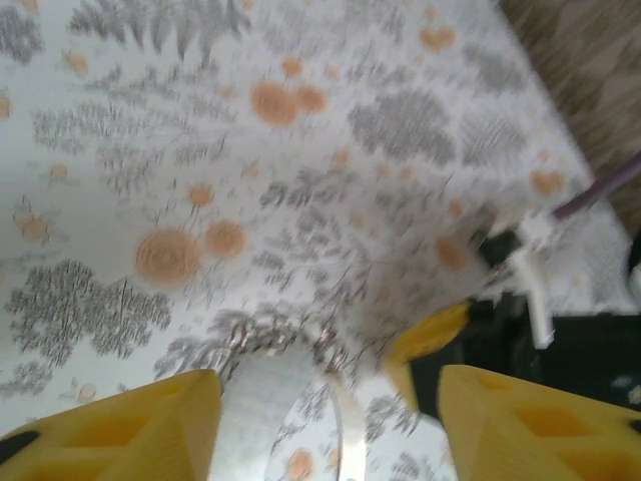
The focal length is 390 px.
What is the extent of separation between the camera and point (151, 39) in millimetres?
321

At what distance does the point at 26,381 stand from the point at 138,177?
14.0 cm

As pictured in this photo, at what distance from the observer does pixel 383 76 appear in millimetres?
440

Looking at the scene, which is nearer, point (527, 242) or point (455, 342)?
point (527, 242)

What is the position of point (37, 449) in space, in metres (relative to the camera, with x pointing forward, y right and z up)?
(0.060, -0.044, -0.032)

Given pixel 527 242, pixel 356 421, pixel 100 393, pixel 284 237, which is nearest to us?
pixel 527 242

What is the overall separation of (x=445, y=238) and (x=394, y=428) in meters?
0.186

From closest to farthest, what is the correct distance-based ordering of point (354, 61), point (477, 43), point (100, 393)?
point (100, 393) < point (354, 61) < point (477, 43)

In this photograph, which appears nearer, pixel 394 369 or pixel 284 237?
pixel 394 369

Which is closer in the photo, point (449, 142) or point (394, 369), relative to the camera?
point (394, 369)

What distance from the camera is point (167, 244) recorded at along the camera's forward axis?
0.266m

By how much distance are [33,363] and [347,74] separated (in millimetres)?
365

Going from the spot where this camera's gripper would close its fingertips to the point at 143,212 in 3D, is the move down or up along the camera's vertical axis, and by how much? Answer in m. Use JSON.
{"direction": "up", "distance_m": 0.054}

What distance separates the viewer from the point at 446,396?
9.1 centimetres

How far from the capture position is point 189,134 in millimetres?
304

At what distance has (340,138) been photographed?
37.4 centimetres

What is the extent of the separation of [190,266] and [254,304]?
52 mm

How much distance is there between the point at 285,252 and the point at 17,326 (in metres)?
0.171

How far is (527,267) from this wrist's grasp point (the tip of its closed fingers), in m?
0.151

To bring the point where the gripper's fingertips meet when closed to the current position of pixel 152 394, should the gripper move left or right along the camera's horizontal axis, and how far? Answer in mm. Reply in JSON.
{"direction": "left", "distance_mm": 36}

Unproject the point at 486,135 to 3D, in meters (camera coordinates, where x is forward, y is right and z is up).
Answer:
(0.489, 0.205, 0.133)

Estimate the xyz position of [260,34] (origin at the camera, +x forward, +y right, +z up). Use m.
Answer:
(0.378, -0.062, 0.201)

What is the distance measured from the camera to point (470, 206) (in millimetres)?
425

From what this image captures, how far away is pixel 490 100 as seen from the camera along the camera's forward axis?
52.5 cm

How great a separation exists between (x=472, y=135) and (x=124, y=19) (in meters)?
0.384

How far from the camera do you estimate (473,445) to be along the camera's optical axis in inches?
3.01

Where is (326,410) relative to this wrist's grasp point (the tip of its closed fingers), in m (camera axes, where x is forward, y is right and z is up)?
(0.179, 0.000, -0.084)
